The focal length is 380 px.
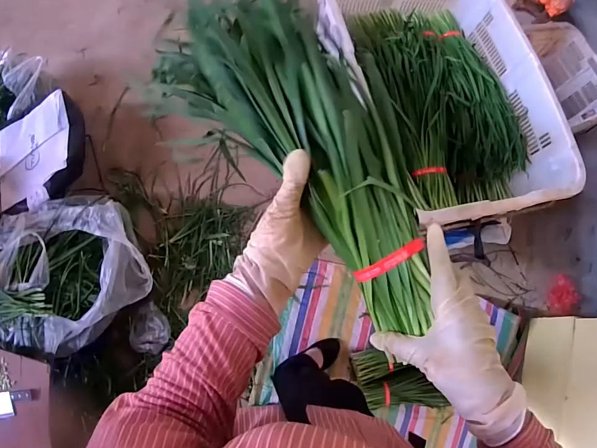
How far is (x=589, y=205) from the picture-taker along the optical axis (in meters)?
1.477

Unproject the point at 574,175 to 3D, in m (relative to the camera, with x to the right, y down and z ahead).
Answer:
(0.568, -0.128, 0.647)

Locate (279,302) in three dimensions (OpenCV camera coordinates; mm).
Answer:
(-19, 75, 364)

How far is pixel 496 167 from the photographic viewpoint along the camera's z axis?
33.12 inches

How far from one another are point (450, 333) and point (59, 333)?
1.036 m

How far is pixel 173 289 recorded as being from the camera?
3.991ft

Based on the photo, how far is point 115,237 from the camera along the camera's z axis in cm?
99.7

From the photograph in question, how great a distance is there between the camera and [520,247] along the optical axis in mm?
1333

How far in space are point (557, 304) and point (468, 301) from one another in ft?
4.223

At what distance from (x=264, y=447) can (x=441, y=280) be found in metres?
0.207

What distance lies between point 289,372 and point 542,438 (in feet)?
2.895

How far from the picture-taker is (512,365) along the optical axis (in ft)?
3.967

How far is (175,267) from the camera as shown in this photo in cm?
123.2

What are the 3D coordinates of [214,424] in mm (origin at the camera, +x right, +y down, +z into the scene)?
(-80, 172, 298)

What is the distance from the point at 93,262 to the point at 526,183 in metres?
1.177

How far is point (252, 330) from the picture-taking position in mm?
339

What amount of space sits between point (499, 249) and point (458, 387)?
1239 millimetres

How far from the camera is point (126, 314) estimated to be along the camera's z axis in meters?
1.202
